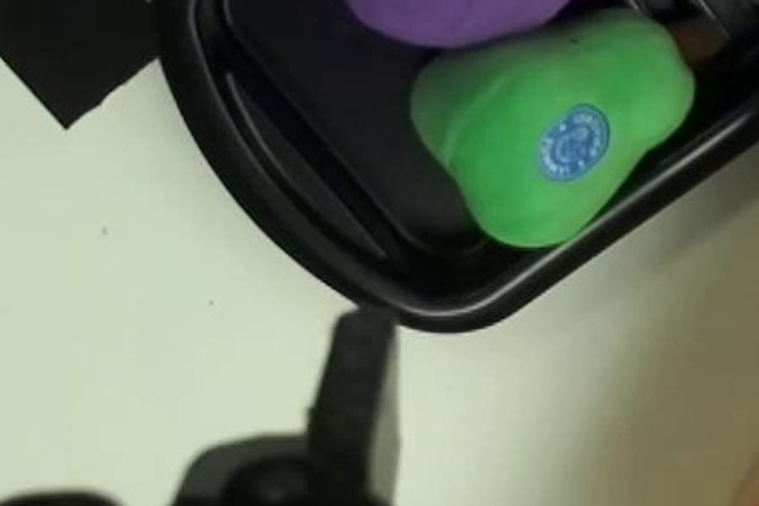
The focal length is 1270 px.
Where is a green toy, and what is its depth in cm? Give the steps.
Position in the image: (541, 108)
Endpoints: (455, 180), (669, 35)
Size in pixels = √((669 - 455)² + (180 - 35)²) = 258 px
Real size ≈ 7.5 cm
Distance = focal length · real size / size in pixels = 1270 · 7.5 / 258 = 36.9 cm
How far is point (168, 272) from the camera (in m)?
0.431
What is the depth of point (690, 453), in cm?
45.1
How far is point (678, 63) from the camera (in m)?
0.370
